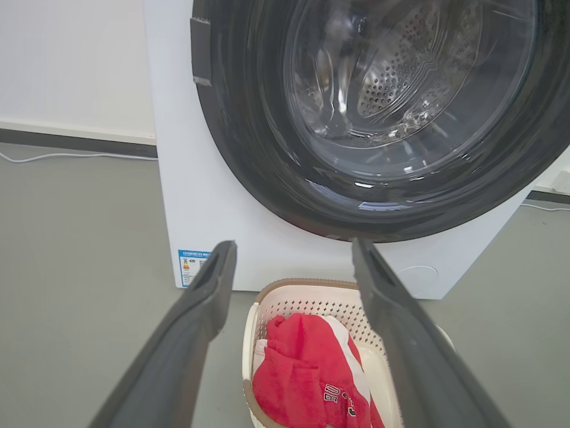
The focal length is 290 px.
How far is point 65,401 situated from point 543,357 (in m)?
0.887

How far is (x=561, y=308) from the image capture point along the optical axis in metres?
0.678

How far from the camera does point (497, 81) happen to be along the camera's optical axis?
0.344m

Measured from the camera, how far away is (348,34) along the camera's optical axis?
33.2cm

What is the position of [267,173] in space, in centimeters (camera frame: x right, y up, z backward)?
(-2.4, 5.5, -39.4)

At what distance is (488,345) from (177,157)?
70.0 cm

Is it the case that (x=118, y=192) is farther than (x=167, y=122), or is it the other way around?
(x=118, y=192)

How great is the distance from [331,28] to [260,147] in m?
0.163

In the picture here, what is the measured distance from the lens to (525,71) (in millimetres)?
321

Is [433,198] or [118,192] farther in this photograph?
[118,192]

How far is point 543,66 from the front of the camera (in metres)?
0.309

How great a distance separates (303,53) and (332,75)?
0.049 metres

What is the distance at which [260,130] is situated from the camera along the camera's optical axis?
0.363m

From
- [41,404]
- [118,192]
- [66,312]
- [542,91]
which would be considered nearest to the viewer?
[542,91]

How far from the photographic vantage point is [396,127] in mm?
401

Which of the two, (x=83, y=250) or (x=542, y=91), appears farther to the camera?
(x=83, y=250)

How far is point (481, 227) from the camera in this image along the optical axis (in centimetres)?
50.2

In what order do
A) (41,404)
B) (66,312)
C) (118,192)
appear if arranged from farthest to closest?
(118,192)
(66,312)
(41,404)

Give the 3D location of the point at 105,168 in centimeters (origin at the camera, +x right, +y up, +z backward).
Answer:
(-55.2, 14.0, -89.9)

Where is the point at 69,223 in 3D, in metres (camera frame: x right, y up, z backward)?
(-0.520, -0.023, -0.707)

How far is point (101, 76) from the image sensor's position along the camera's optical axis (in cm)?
86.1

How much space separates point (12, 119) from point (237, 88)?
1066 millimetres

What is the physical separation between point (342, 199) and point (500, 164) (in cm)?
21.7
